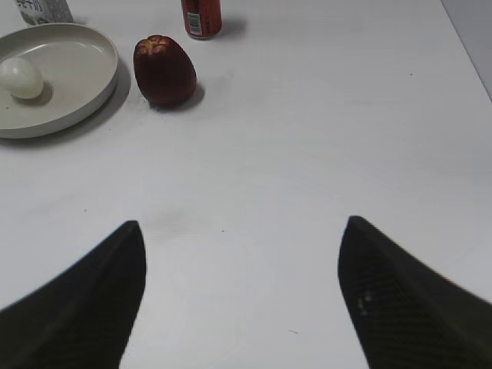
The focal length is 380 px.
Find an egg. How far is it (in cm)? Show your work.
Location: (21, 78)
Edges: (22, 57), (22, 98)
Size in the image = 98 − 57 = 41 px
Real size ≈ 4.8 cm
Depth = focal length × real size / size in the image = 380 × 4.8 / 41 = 44.5 cm
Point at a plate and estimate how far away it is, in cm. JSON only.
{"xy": [84, 84], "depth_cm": 47.8}
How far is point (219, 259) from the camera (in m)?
0.332
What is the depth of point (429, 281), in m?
0.084
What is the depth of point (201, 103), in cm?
44.8
